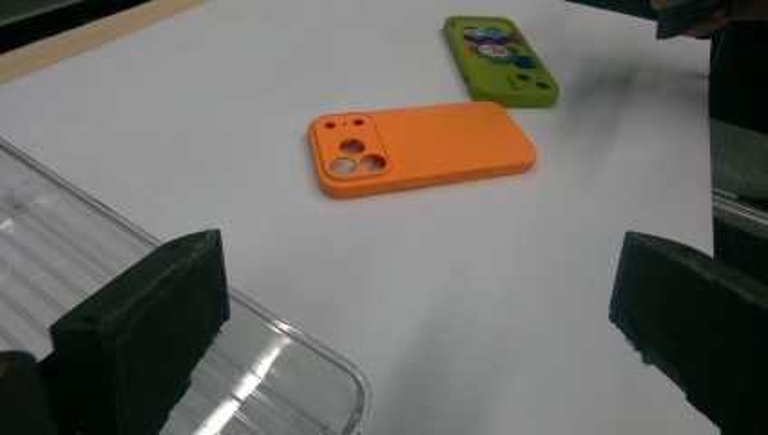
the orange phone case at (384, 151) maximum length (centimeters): 15.2
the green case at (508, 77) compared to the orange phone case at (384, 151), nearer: orange phone case
